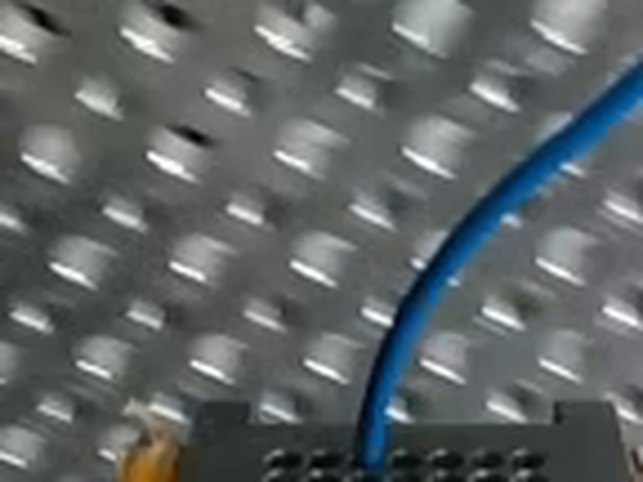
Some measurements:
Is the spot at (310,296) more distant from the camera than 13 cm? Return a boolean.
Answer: True
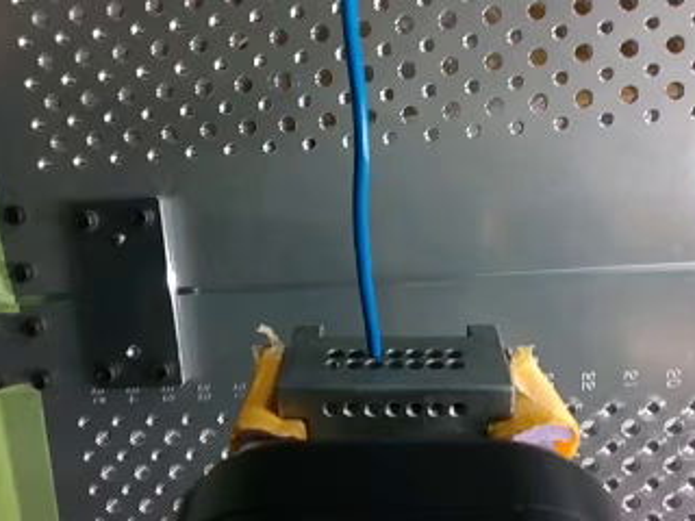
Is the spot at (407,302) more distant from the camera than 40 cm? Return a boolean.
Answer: False
